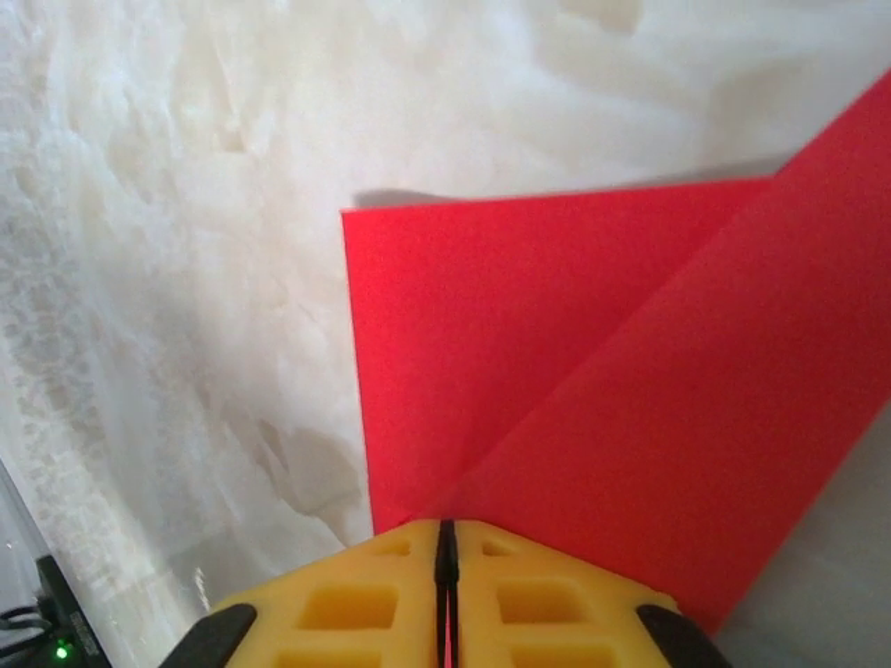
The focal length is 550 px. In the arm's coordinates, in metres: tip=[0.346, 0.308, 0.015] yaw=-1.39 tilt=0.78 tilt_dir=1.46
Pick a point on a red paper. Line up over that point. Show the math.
Red paper: pixel (629, 379)
Going straight down, the gripper lands at: (461, 539)
Error right in the picture ≈ 0.029 m
Error up in the picture ≈ 0.035 m
Picture right, in the arm's axes = (cos(yaw), sin(yaw)) = (cos(-1.39), sin(-1.39)) = (0.180, -0.984)
Picture up, in the arm's axes = (-sin(yaw), cos(yaw)) = (0.984, 0.180)
Move = error right × picture right + error up × picture up = 0.029 × (0.180, -0.984) + 0.035 × (0.984, 0.180) = (0.040, -0.022) m
Goal = tip + move = (0.346, 0.308) + (0.040, -0.022) = (0.386, 0.286) m
Distance to move = √(0.040² + (-0.022)²) = 0.046 m
Lined up already (within 0.02 m)? 0.046 ≥ 0.02, so no
